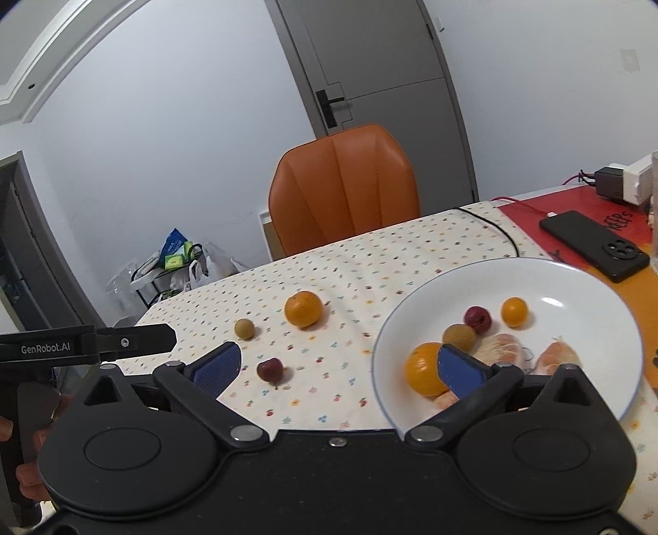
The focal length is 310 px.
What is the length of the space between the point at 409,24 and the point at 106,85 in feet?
7.056

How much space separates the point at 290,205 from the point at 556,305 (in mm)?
878

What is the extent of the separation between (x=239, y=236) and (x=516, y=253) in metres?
1.943

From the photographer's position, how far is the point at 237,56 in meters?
1.470

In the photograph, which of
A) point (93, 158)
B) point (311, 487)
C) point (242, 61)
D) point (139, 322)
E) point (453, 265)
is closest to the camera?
point (311, 487)

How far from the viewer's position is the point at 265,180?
186.3 cm

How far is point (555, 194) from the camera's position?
17.26 inches

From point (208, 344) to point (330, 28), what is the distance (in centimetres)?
183.2

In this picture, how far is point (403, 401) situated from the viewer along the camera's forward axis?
0.642ft

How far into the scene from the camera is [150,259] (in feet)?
6.639

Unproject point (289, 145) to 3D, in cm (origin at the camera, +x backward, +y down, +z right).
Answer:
(-176.1, -77.7, -30.1)

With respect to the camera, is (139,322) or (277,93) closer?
(139,322)

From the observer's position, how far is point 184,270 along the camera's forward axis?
190.7 centimetres

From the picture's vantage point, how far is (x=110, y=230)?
6.585 feet

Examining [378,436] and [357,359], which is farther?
[357,359]

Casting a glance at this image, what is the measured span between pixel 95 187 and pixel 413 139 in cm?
241.9

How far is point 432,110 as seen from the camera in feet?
5.317

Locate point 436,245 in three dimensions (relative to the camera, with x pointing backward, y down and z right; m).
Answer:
(-0.419, -0.036, 0.140)

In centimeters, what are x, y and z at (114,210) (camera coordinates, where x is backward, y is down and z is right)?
(-193.0, -48.1, -178.1)

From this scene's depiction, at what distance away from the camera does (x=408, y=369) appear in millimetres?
210

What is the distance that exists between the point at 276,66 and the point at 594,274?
1884 mm

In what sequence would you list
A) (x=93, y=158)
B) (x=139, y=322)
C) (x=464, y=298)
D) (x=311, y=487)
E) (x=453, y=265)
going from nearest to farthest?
(x=311, y=487), (x=464, y=298), (x=453, y=265), (x=139, y=322), (x=93, y=158)

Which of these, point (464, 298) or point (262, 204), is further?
point (262, 204)
